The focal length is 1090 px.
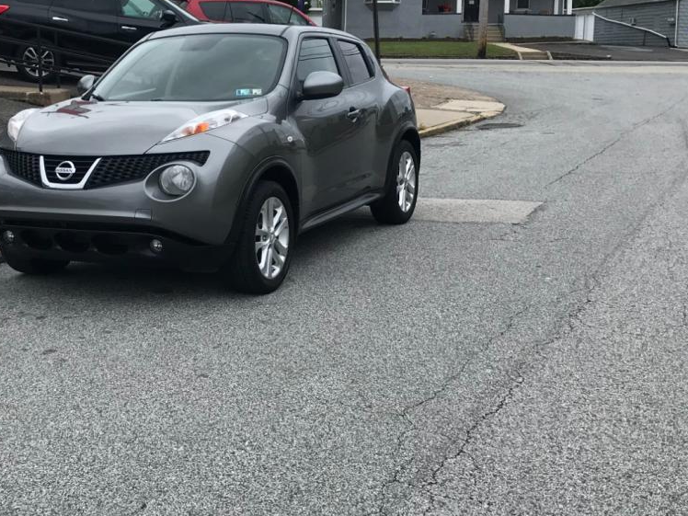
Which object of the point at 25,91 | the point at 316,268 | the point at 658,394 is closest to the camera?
the point at 658,394

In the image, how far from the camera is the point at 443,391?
5.03m

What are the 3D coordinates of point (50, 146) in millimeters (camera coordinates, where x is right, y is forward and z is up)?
(-1768, 6400, 670)

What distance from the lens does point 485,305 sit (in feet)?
21.7

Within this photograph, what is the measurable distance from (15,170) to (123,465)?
3035 millimetres

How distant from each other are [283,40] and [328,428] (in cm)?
395

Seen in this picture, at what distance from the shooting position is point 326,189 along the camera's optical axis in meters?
7.72

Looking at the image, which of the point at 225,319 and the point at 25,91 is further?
the point at 25,91

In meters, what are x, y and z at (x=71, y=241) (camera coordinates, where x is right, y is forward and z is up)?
(-1.63, 6.37, 0.10)

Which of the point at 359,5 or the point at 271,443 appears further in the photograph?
the point at 359,5

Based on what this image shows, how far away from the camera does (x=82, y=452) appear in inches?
164

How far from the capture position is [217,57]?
755 cm

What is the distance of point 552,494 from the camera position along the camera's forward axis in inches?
155

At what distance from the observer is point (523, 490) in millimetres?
3970

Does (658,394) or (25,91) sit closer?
(658,394)

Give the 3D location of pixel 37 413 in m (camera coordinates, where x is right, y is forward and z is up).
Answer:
(-1.31, 4.58, -0.67)

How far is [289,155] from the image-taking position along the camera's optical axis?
7.00 m

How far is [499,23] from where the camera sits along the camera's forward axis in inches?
2128

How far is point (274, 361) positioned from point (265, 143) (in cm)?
177

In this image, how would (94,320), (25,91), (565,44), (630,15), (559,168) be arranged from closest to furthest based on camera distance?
(94,320), (559,168), (25,91), (565,44), (630,15)

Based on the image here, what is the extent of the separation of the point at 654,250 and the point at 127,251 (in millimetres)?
4061

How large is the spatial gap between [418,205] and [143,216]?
15.2ft

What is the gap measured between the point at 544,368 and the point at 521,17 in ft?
166
